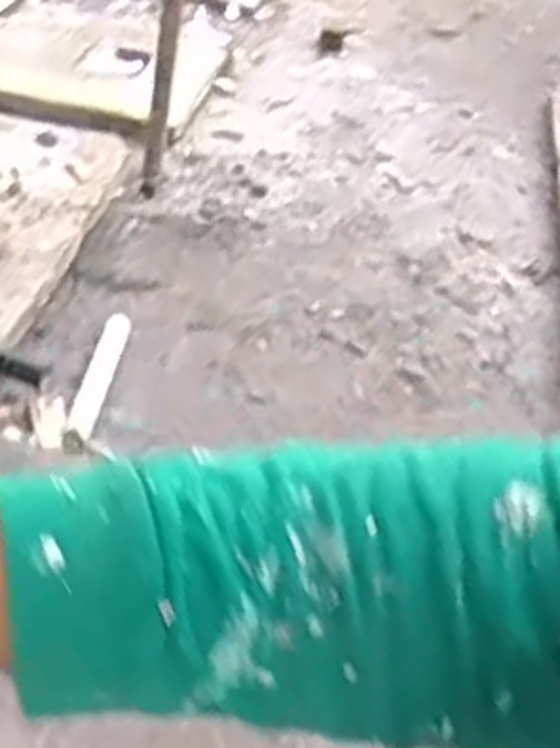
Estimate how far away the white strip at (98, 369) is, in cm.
140.3
